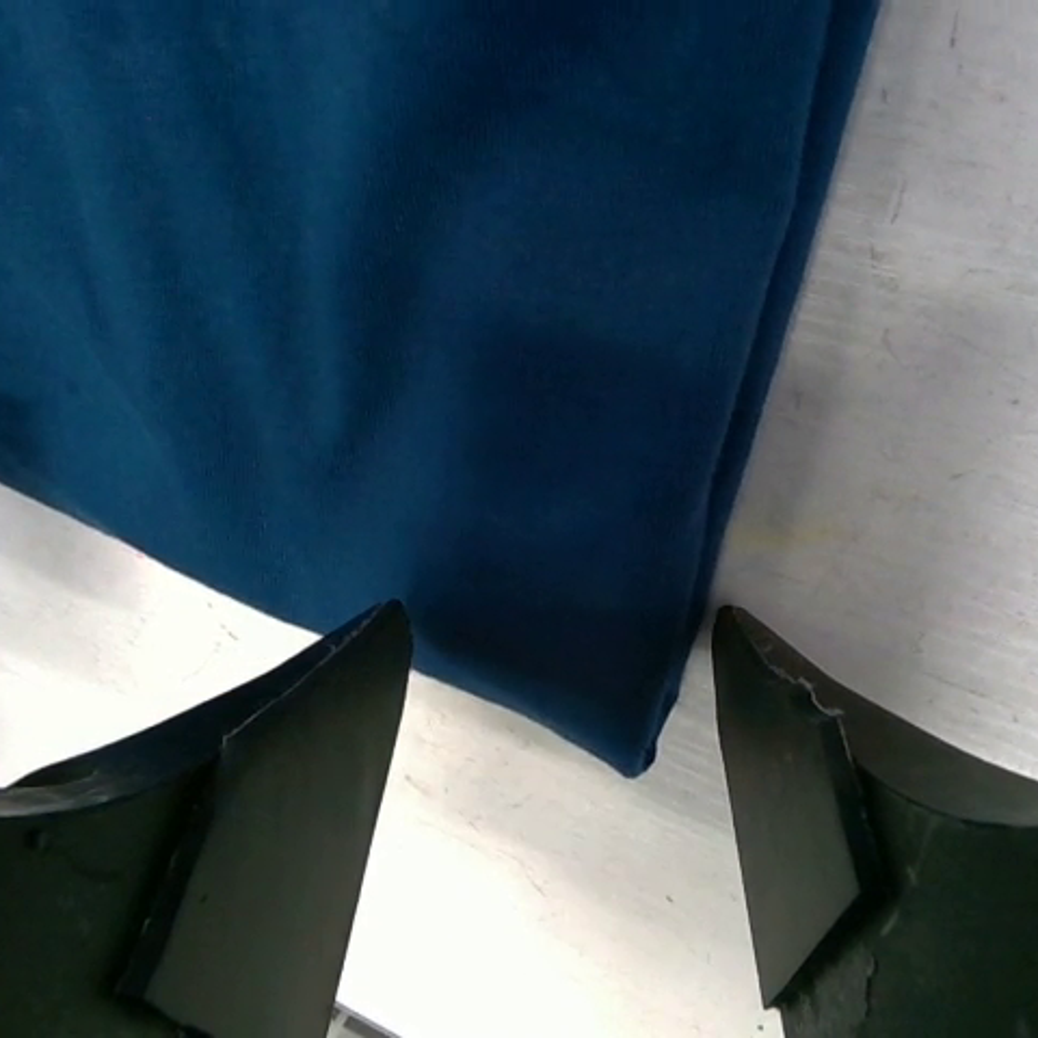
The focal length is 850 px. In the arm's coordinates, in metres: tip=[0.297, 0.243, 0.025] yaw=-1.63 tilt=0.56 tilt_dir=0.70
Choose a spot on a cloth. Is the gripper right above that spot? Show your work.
Cloth: pixel (357, 303)
Where the gripper would land: (571, 612)
Offset right in the picture ≈ -0.037 m
Offset up in the picture ≈ 0.053 m
Picture right, in the arm's axes = (cos(yaw), sin(yaw)) = (cos(-1.63), sin(-1.63)) = (-0.059, -0.998)
Picture up, in the arm's axes = (-sin(yaw), cos(yaw)) = (0.998, -0.059)
Move = offset right · picture right + offset up · picture up = -0.037 · (-0.059, -0.998) + 0.053 · (0.998, -0.059) = (0.055, 0.034) m
New position = tip + move = (0.297, 0.243) + (0.055, 0.034) = (0.352, 0.277) m
Length of the move = √(0.055² + 0.034²) = 0.065 m
Lined up (within 0.02 m)? 0.065 ≥ 0.02, so no
